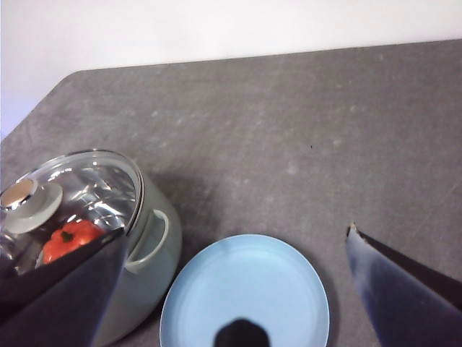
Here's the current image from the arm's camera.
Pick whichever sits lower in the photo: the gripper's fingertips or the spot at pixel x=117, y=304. the spot at pixel x=117, y=304
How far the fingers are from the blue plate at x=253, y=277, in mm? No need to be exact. 309
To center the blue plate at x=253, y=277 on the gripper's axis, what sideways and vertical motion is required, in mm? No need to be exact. 22 right / 207 down
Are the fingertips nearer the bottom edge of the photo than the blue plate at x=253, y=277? no
